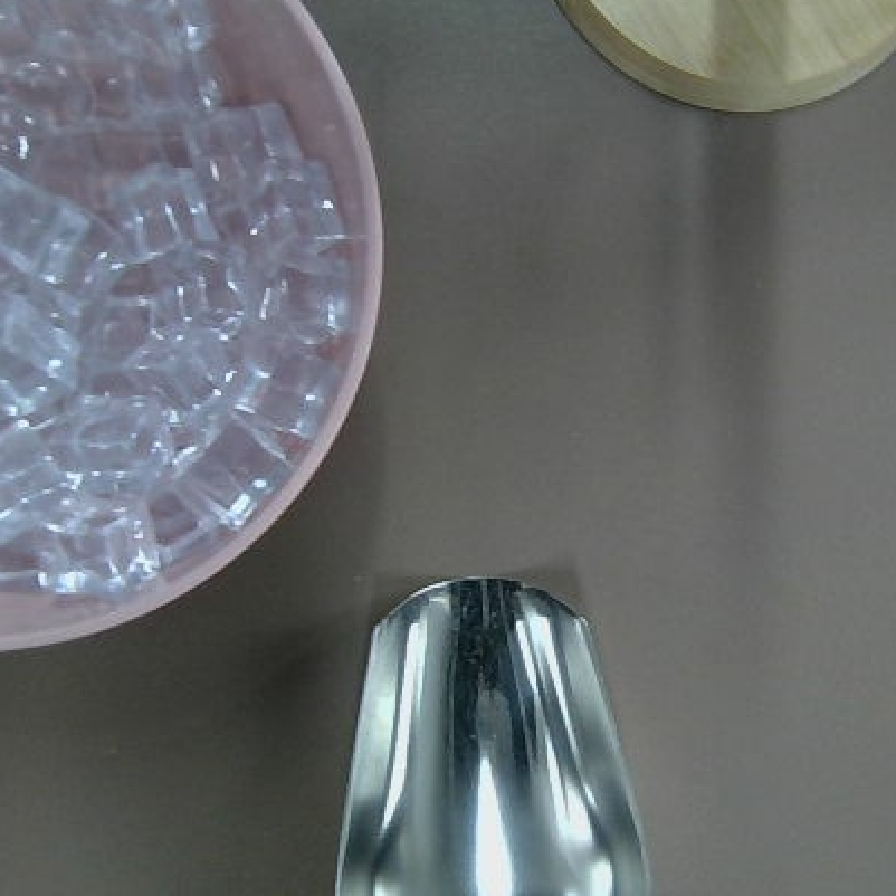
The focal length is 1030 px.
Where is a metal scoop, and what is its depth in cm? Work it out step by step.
Location: (492, 883)
Edges: (347, 808), (633, 808)
Apparent span = 633 - 347 = 286 px
Real span ≈ 9.1 cm
Distance = focal length · real span / apparent span = 1030 · 9.1 / 286 = 32.8 cm
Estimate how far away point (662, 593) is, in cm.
36.4
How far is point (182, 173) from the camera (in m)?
0.302
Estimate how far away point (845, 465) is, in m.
0.369
